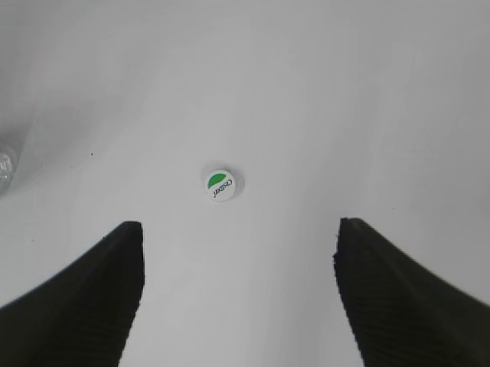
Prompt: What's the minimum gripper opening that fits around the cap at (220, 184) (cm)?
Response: Something like 2.9 cm.

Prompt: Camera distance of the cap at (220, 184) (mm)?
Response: Estimated at 349 mm.

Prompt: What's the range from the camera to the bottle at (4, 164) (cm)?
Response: Somewhere near 34.7 cm.

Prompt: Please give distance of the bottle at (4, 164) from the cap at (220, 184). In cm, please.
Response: Just about 19.9 cm.

